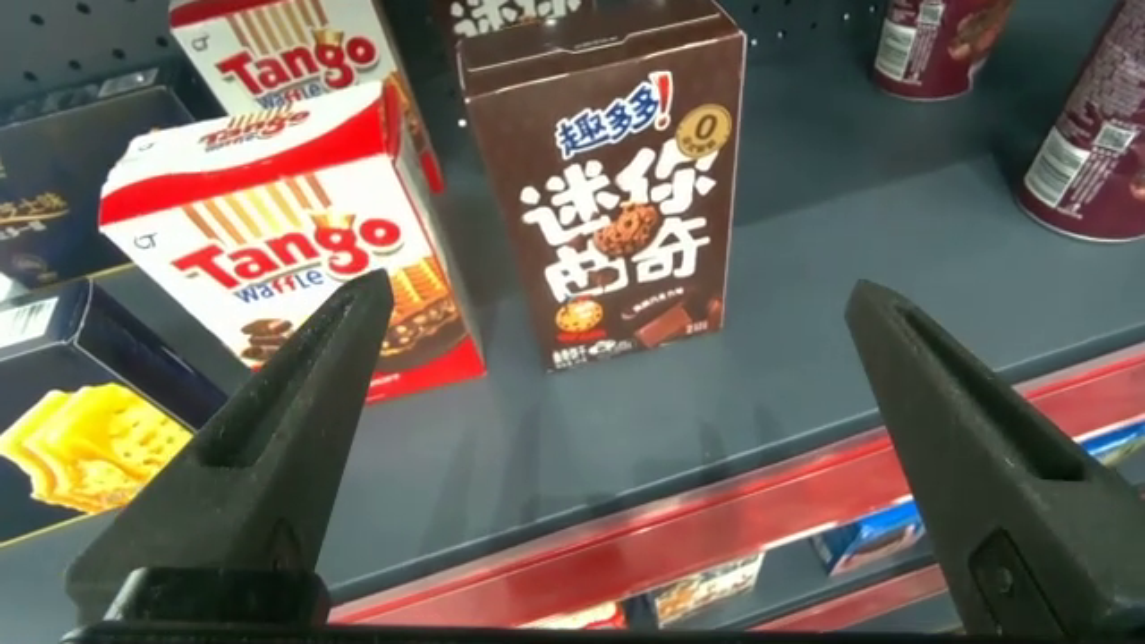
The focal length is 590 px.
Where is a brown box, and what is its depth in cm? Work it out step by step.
Location: (600, 179)
Opposite edges: (500, 206), (739, 146)
Apparent size = sqrt((739 - 500)**2 + (206 - 146)**2) = 246 px
Actual size ~ 8.9 cm
Depth = focal length * actual size / apparent size = 590 * 8.9 / 246 = 21.3 cm
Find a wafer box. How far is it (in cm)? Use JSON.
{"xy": [287, 251], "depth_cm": 21.2}
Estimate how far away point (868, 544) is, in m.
0.562
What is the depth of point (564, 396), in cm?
28.7
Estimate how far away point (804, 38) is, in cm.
44.0
